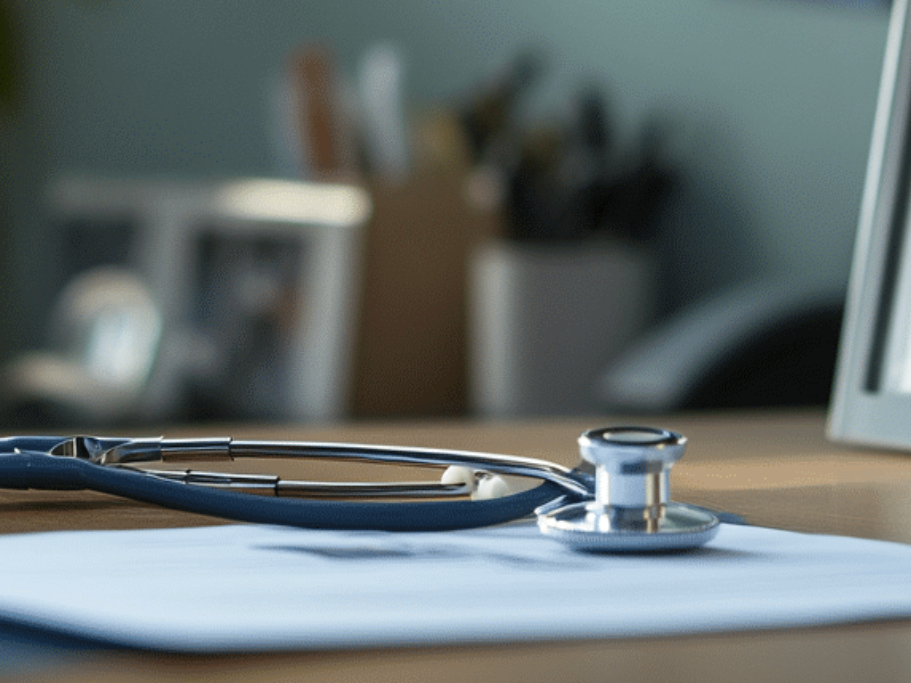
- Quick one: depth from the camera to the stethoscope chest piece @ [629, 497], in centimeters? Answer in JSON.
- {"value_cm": 90.9}
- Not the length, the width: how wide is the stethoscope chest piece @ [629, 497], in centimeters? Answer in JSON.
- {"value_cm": 4.5}
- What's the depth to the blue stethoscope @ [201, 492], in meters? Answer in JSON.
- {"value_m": 0.939}
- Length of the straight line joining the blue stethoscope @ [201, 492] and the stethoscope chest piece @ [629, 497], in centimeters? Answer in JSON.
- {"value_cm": 11.7}
